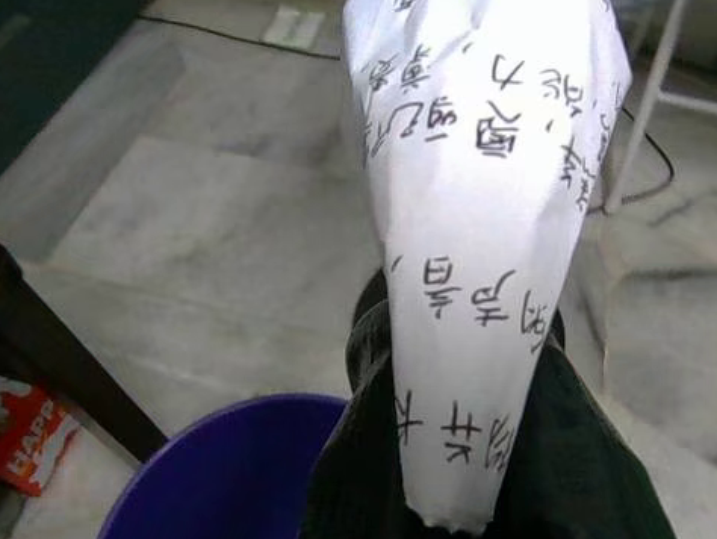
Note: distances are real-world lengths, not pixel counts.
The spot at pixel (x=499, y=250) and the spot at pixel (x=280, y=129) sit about 102.1 cm from each other.
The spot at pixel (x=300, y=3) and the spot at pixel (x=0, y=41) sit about 52.8 cm from each other.
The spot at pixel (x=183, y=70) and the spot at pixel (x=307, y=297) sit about 52.8 cm from each other.
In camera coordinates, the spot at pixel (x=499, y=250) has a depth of 5.7 cm.
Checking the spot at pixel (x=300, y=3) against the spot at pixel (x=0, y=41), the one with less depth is the spot at pixel (x=0, y=41).
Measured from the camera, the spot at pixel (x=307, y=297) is 87.1 cm away.
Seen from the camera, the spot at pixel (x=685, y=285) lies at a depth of 85.8 cm.
